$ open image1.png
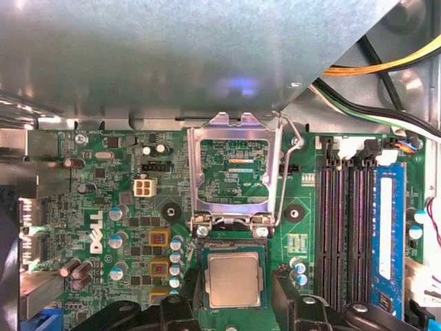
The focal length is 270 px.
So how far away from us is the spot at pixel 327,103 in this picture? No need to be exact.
16 cm
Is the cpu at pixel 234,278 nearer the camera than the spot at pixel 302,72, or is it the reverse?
the spot at pixel 302,72
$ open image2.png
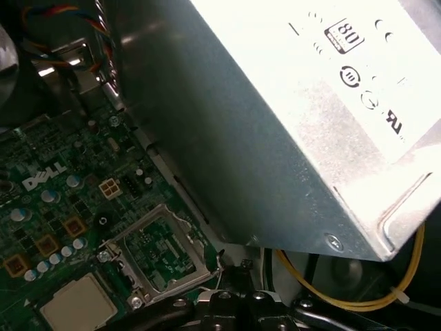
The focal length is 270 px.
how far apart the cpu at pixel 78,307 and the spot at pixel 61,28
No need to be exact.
16 cm
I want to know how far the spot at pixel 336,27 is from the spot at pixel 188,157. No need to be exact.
10 cm
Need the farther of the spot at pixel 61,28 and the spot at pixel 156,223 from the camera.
the spot at pixel 156,223
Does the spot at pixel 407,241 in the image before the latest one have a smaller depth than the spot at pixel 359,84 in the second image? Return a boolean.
false
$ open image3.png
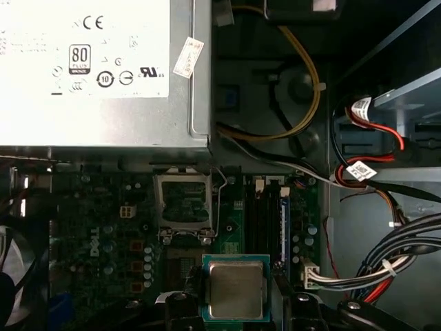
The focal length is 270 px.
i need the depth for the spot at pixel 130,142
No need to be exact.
11 cm
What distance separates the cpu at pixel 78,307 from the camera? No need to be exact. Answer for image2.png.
16 cm
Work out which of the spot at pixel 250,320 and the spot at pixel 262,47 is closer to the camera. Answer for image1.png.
the spot at pixel 262,47
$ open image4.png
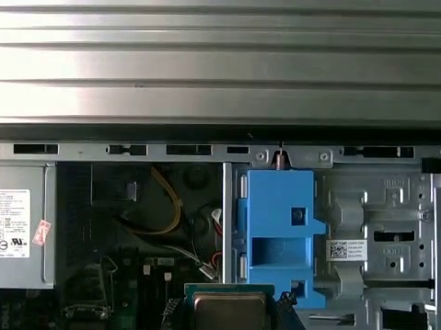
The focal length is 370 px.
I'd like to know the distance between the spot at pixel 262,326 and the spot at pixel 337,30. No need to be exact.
34 cm
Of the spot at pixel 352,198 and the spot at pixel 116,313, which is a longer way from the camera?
the spot at pixel 116,313
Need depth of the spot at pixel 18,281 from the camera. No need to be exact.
22 cm
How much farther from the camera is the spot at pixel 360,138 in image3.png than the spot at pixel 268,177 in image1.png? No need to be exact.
10 cm
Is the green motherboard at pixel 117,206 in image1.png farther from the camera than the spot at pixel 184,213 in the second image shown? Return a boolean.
false
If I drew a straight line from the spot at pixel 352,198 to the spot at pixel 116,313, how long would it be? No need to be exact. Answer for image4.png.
26 cm
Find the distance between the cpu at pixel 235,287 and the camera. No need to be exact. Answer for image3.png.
15 cm
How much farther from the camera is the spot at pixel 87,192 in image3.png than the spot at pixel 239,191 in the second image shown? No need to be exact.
13 cm
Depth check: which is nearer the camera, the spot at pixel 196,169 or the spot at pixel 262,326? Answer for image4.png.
the spot at pixel 262,326
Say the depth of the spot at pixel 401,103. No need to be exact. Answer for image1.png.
17 cm
